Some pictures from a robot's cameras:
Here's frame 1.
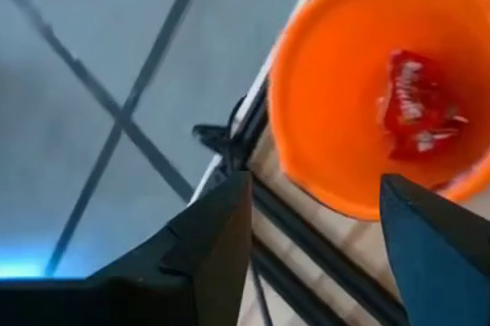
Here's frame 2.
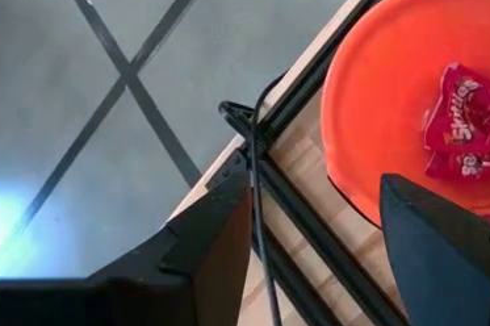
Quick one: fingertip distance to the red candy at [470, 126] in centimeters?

26 centimeters.

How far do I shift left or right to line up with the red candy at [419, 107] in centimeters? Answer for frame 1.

11 centimeters right.

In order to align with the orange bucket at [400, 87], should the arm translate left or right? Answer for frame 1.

Right.

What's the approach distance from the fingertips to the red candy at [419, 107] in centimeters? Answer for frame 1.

24 centimeters.

